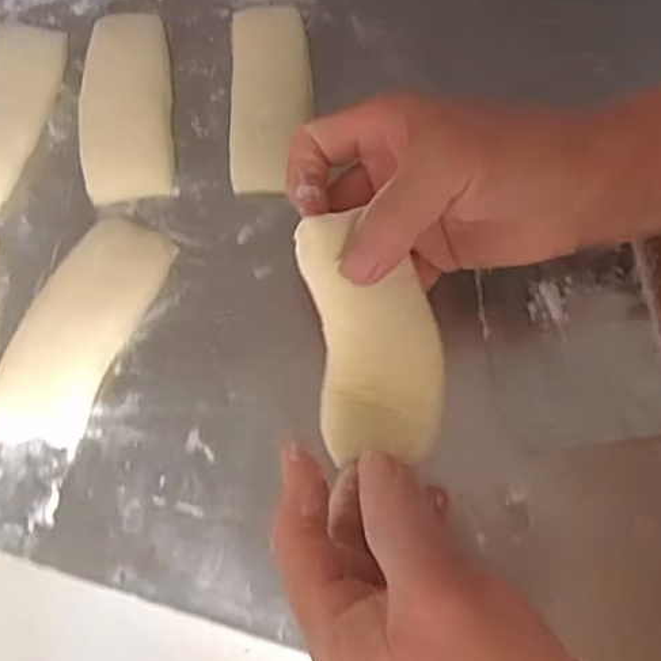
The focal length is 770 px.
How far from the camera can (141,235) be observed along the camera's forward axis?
0.398 metres

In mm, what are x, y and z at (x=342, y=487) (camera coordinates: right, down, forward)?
(5, 67, 330)

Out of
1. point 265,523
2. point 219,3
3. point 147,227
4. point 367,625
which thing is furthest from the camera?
point 219,3

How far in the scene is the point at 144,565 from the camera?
0.354m

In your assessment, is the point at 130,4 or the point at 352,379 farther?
the point at 130,4

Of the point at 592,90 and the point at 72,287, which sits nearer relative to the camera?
the point at 72,287

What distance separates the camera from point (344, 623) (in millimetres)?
260

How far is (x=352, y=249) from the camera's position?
0.304 metres

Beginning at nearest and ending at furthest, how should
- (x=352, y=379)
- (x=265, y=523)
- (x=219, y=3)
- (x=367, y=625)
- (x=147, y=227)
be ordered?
(x=367, y=625) < (x=352, y=379) < (x=265, y=523) < (x=147, y=227) < (x=219, y=3)

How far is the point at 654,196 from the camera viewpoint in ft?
1.025

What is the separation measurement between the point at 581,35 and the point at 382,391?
26.3cm

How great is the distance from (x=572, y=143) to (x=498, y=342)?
0.118m

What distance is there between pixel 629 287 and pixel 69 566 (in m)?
0.302

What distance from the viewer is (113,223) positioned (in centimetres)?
39.9

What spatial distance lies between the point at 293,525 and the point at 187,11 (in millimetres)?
319

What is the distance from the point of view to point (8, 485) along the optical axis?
14.39 inches

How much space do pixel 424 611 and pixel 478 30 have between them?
1.130 ft

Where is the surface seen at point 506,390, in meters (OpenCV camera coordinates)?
(0.085, 0.029, 0.382)

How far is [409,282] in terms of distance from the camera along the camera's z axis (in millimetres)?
327

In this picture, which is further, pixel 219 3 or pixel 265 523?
pixel 219 3

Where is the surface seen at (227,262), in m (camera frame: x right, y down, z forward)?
(-0.055, -0.036, 0.403)

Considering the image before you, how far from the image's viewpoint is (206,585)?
351mm

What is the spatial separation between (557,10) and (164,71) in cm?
23.4
